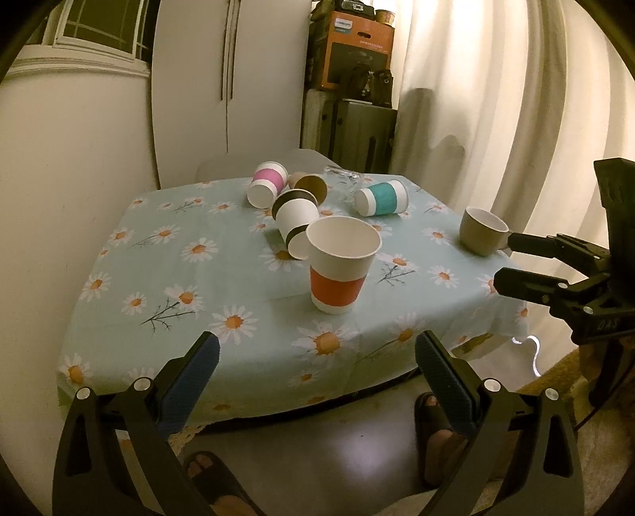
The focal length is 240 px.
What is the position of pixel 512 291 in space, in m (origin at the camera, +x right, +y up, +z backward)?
(0.124, -0.016, -0.121)

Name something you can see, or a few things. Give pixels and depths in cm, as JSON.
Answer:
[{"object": "orange-banded cup", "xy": [340, 265], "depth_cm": 21.7}, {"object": "table", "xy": [119, 302], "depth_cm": 24.1}, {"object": "black-banded cup", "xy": [296, 222], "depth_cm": 32.3}]

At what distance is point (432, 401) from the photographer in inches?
21.21

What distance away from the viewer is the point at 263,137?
1.444 metres

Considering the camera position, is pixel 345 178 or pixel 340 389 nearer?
pixel 340 389

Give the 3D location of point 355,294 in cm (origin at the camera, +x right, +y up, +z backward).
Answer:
(3.9, -3.0, -26.0)

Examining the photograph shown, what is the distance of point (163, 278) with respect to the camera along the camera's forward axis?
286 mm

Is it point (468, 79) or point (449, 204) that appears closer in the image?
point (468, 79)

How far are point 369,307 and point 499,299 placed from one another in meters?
0.290

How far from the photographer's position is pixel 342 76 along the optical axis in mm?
1060

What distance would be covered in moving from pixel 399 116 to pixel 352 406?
4.298 feet

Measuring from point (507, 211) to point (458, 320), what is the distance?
700mm

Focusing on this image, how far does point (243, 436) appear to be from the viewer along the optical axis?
46.7 centimetres

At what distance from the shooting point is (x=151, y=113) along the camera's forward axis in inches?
42.87

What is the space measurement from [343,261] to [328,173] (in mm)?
317

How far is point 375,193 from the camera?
0.435 meters

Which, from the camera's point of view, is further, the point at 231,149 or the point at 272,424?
the point at 231,149

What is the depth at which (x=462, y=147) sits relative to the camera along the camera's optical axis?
92.2 cm
